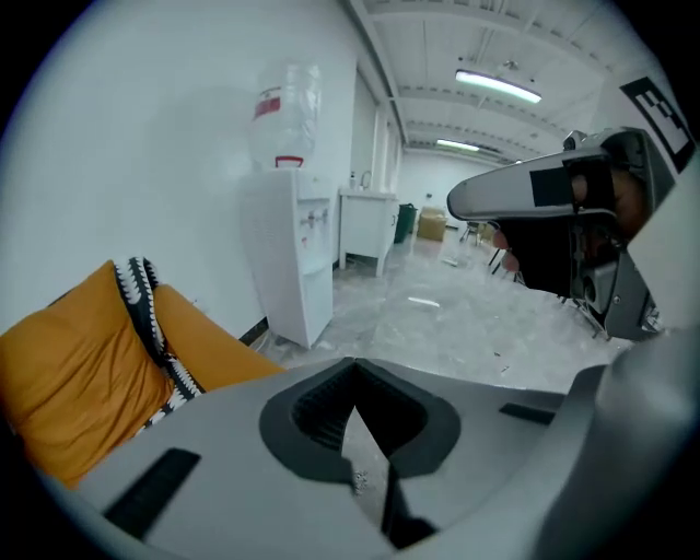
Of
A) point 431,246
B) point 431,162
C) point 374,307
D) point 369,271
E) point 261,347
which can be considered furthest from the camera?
point 431,162

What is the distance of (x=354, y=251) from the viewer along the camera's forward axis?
165.1cm

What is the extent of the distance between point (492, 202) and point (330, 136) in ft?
4.718

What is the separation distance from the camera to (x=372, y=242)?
1550 millimetres

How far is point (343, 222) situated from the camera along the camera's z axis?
1.546 m

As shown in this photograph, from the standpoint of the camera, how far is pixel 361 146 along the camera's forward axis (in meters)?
1.982

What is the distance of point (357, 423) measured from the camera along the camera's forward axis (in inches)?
20.89

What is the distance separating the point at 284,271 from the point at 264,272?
134mm

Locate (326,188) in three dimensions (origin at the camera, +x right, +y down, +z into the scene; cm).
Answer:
(-10.4, -38.1, 65.6)

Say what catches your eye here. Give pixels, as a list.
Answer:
- white water dispenser (290, 241)

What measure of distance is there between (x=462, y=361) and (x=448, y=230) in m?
5.067

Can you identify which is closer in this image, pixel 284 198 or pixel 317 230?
pixel 284 198

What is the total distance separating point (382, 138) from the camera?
8.621 ft

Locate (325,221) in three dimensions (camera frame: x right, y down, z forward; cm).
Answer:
(-11.2, -24.7, 70.5)

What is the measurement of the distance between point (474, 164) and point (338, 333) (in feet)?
19.749

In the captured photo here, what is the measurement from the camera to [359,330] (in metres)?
0.996

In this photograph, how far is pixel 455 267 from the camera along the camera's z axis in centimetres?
204.2

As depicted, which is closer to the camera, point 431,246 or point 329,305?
point 329,305
